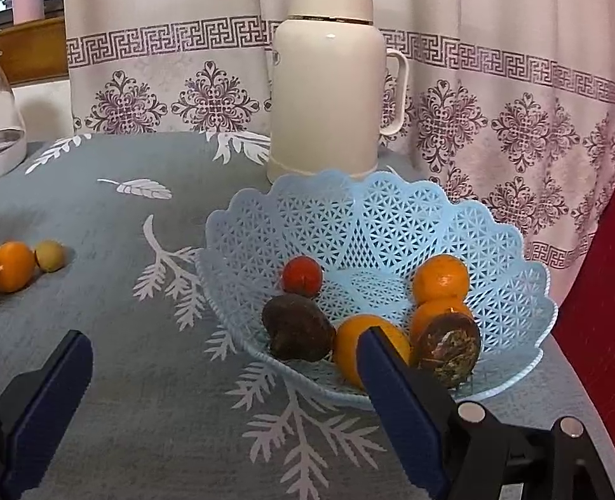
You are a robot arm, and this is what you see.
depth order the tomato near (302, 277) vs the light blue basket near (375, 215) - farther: light blue basket
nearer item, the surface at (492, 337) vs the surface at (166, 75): surface at (492, 337)
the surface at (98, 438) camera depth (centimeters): 15.2
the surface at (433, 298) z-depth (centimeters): 22.9
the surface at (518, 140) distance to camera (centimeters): 65.2
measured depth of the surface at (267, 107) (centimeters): 58.1
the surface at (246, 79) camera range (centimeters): 56.0
